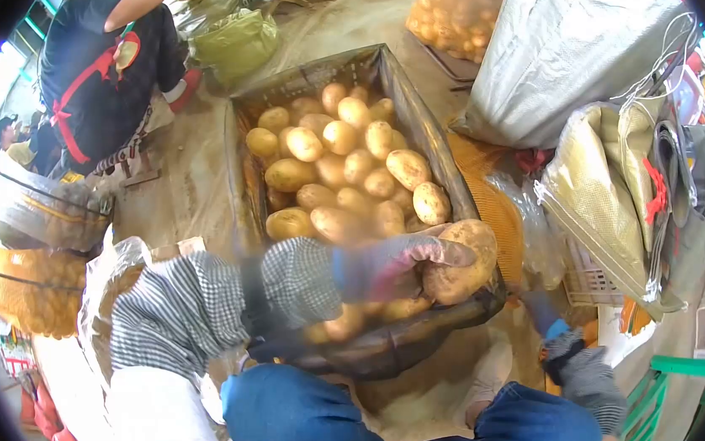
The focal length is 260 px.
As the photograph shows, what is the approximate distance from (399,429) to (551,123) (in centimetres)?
86.1

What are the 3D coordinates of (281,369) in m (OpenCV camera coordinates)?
(-0.075, 0.154, 0.229)

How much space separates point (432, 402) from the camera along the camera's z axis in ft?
1.704

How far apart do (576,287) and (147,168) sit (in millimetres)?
1487

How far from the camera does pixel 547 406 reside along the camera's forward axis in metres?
0.177

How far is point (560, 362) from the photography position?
0.931 feet

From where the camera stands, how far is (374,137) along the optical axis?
0.490 m

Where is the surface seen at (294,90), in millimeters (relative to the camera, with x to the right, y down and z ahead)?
(-144, -322, 573)

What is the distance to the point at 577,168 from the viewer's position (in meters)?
0.298

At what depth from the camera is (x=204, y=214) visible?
0.710m

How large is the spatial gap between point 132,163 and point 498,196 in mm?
1335

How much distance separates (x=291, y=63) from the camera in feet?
2.649

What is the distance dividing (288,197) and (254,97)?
0.858 feet

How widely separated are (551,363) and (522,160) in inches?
23.60

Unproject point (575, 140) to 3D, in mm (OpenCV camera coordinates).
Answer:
(365, -132, 291)

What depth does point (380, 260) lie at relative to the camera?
0.761ft

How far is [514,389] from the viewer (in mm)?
309
